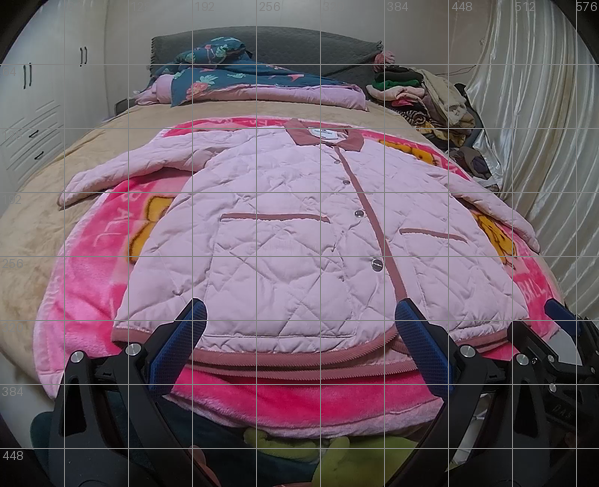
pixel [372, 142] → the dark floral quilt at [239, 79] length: 100.1 cm.
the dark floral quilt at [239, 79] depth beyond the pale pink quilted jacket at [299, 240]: 84.0 cm.
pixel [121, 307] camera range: 16.9 cm.
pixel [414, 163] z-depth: 54.7 cm.
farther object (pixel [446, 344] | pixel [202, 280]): Pixel [202, 280].
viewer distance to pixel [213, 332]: 18.8 cm.
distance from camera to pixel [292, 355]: 18.7 cm.
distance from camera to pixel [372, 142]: 63.2 cm.
